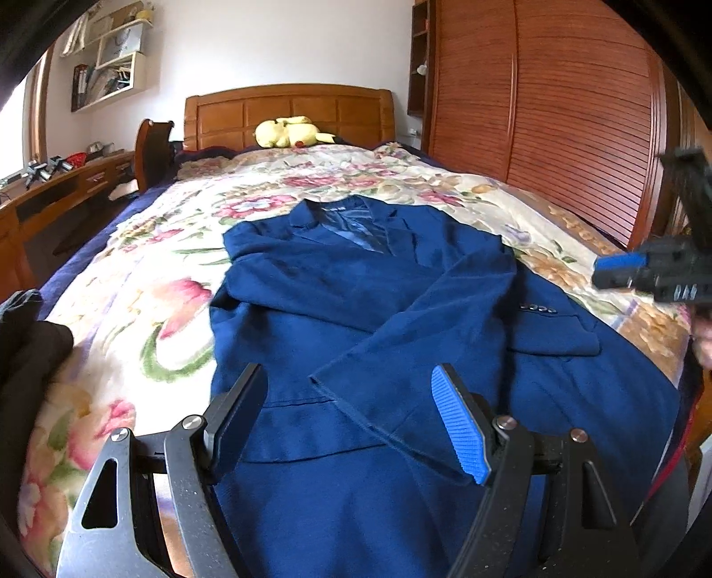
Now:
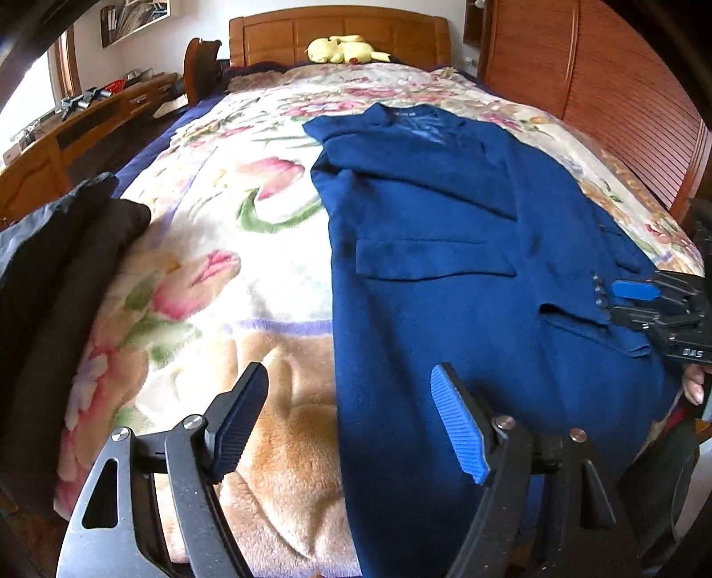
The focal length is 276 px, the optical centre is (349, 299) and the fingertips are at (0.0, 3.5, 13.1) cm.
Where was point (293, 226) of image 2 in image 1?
[187, 375]
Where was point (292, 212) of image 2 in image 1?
[189, 357]
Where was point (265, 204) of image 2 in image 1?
[165, 345]
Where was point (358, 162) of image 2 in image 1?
[256, 293]
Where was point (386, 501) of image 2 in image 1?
out of view
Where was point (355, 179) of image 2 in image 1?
[251, 318]
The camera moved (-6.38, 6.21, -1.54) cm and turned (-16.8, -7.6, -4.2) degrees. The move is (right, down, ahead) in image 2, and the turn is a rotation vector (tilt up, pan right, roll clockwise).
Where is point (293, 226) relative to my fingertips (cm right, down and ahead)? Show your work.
In image 1: (187, 375)
Lens distortion: too large to triangulate
Depth by eye: about 24.3 cm
Right of the camera: about -5.1 cm
Down from the camera: about -6.7 cm
Offset = (right, down, depth) - fingertips = (-5.1, -6.7, 24.3) - (0.0, 3.5, 13.1) = (-5.1, -10.2, 11.2) cm
Between the fingers? no
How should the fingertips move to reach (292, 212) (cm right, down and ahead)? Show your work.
In image 1: (189, 357)
Lens distortion: too large to triangulate
Depth by eye: about 25.7 cm
Right of the camera: about -5.5 cm
Down from the camera: about -8.5 cm
Offset = (right, down, depth) - fingertips = (-5.5, -8.5, 25.7) - (0.0, 3.5, 13.1) = (-5.5, -12.0, 12.6) cm
Between the fingers? no
